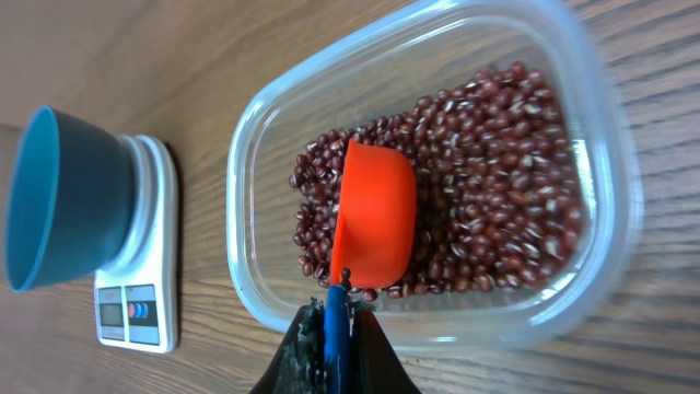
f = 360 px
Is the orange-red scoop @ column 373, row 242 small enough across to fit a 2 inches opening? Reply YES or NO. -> YES.
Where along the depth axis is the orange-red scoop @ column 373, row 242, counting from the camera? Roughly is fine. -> Roughly 5 inches.
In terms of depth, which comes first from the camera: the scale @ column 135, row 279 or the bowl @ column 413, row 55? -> The bowl.
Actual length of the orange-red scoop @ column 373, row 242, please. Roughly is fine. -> Roughly 2 inches.
